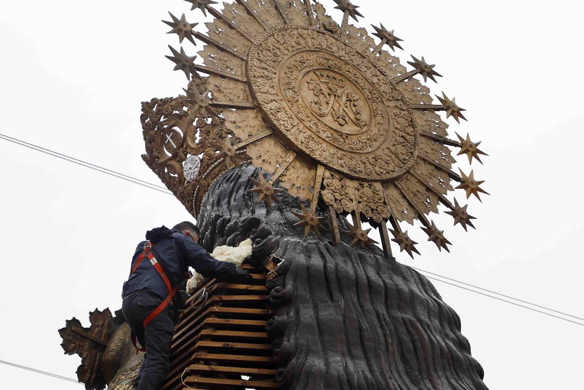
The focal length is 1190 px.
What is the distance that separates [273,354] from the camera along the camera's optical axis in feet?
34.7

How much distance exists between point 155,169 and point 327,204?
268 centimetres

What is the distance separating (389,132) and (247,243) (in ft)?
7.12

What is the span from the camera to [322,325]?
10779 millimetres

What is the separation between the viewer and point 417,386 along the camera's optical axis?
35.6 ft

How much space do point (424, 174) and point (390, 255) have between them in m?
1.10

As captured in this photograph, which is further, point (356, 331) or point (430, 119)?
point (430, 119)

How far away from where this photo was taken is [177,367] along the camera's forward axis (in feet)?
35.6

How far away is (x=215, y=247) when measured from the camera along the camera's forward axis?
39.0 feet

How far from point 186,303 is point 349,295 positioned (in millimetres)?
1673

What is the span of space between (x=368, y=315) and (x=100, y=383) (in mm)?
2894

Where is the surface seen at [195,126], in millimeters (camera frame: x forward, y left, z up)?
(12628, 1020, 720)

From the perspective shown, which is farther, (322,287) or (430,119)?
(430,119)

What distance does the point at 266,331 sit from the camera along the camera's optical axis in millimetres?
10822

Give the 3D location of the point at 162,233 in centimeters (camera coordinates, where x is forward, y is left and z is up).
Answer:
(1126, 122, -37)

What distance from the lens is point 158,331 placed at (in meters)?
10.9

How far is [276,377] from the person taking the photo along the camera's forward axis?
34.0 ft

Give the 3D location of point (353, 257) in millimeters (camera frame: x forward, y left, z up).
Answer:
(11597, -596, -606)

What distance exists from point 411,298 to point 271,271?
4.66 ft

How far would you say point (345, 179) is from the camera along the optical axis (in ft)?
39.0
